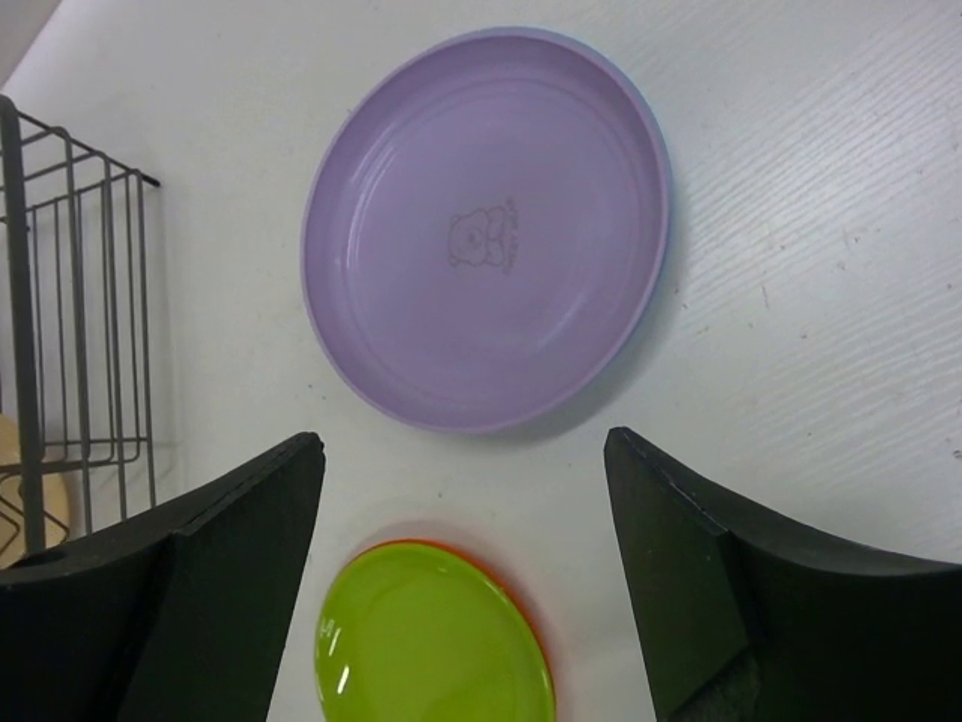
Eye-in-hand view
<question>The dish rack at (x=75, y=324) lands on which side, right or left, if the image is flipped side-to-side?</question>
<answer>right</answer>
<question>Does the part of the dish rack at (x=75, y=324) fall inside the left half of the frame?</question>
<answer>yes</answer>
